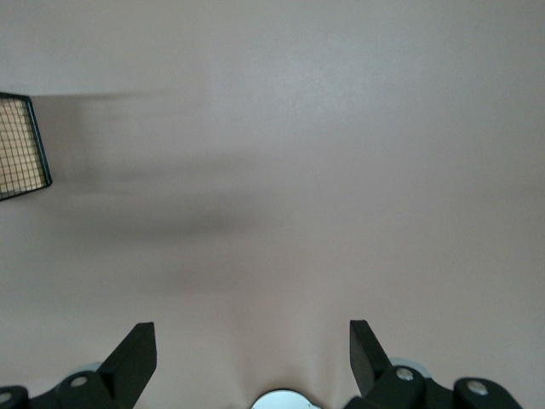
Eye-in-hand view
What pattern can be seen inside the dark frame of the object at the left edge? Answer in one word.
grid
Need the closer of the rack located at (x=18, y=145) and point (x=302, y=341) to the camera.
The rack located at (x=18, y=145) sits closer.
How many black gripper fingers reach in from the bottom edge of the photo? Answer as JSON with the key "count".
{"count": 2}
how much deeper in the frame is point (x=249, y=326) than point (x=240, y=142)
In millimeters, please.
I'd say 100 millimeters.
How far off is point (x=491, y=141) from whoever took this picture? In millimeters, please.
Approximately 605 millimeters.
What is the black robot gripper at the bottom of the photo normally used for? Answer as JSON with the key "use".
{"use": "grasping objects"}
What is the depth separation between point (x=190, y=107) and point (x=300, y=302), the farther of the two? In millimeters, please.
It's 106 millimeters deeper.
